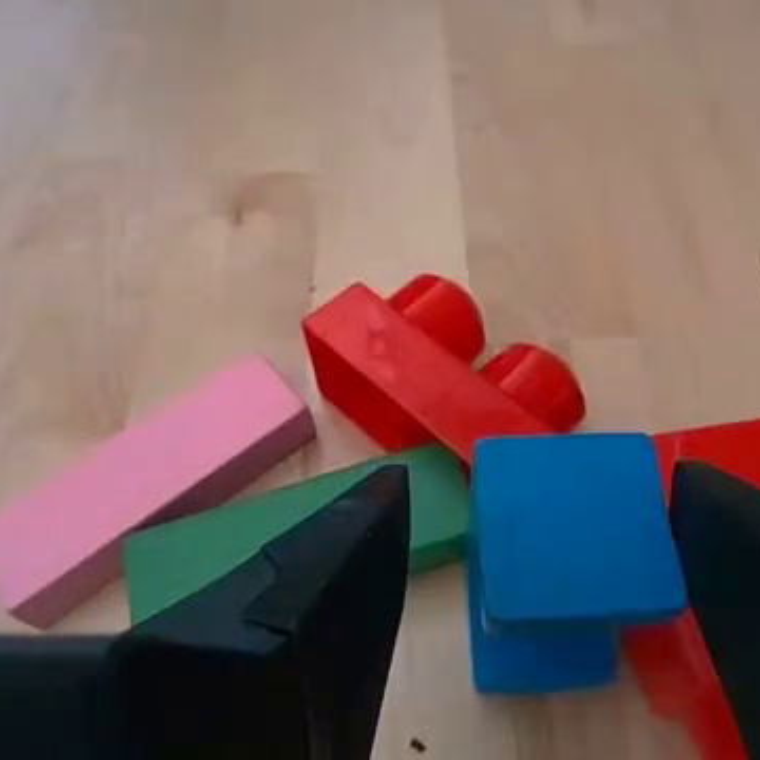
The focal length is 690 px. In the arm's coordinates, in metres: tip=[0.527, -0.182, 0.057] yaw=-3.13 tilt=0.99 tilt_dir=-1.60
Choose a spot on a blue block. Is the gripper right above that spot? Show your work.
Blue block: at (564, 539)
Where the gripper would land: (537, 507)
Error right in the picture ≈ 0.003 m
Error up in the picture ≈ -0.007 m
Picture right, in the arm's axes = (cos(yaw), sin(yaw)) = (cos(-3.13), sin(-3.13)) = (-1.000, -0.012)
Picture up, in the arm's axes = (-sin(yaw), cos(yaw)) = (0.012, -1.000)
Move = error right × picture right + error up × picture up = 0.003 × (-1.000, -0.012) + (-0.007) × (0.012, -1.000) = (-0.003, 0.007) m
Goal = tip + move = (0.527, -0.182) + (-0.003, 0.007) = (0.524, -0.175) m
Distance to move = √((-0.003)² + 0.007²) = 0.008 m
Lined up (within 0.02 m)? 0.008 < 0.02, so yes
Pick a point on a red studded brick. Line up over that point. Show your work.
Red studded brick: at (427, 370)
Where the gripper would land: (537, 507)
Error right in the picture ≈ -0.019 m
Error up in the picture ≈ 0.044 m
Picture right, in the arm's axes = (cos(yaw), sin(yaw)) = (cos(-3.13), sin(-3.13)) = (-1.000, -0.012)
Picture up, in the arm's axes = (-sin(yaw), cos(yaw)) = (0.012, -1.000)
Move = error right × picture right + error up × picture up = -0.019 × (-1.000, -0.012) + 0.044 × (0.012, -1.000) = (0.020, -0.044) m
Goal = tip + move = (0.527, -0.182) + (0.020, -0.044) = (0.547, -0.226) m
Distance to move = √(0.020² + (-0.044)²) = 0.048 m
Lined up already (within 0.02 m)? 0.048 ≥ 0.02, so no
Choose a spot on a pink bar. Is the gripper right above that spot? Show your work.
Pink bar: at (142, 486)
Where the gripper would land: (537, 507)
Error right in the picture ≈ -0.083 m
Error up in the picture ≈ 0.024 m
Picture right, in the arm's axes = (cos(yaw), sin(yaw)) = (cos(-3.13), sin(-3.13)) = (-1.000, -0.012)
Picture up, in the arm's axes = (-sin(yaw), cos(yaw)) = (0.012, -1.000)
Move = error right × picture right + error up × picture up = -0.083 × (-1.000, -0.012) + 0.024 × (0.012, -1.000) = (0.083, -0.023) m
Goal = tip + move = (0.527, -0.182) + (0.083, -0.023) = (0.610, -0.205) m
Distance to move = √(0.083² + (-0.023)²) = 0.086 m
Lined up (within 0.02 m)? 0.086 ≥ 0.02, so no
